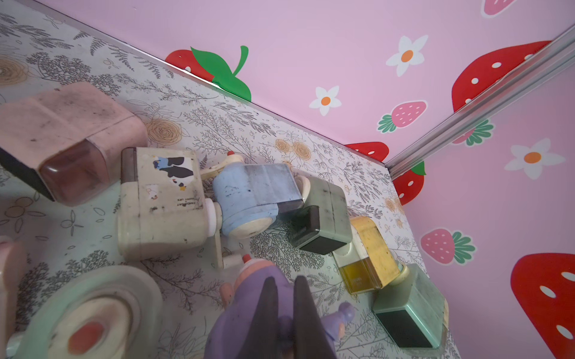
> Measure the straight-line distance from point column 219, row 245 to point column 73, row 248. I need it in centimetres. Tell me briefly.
Around 11.0 centimeters.
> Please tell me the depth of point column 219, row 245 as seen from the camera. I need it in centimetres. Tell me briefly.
About 19.8 centimeters.
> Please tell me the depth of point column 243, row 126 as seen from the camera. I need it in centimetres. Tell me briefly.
33.2 centimeters, roughly.
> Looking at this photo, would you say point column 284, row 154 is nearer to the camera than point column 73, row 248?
no
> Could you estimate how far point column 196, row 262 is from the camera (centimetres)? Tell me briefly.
Depth: 19.6 centimeters.
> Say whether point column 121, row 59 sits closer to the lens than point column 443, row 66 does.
yes
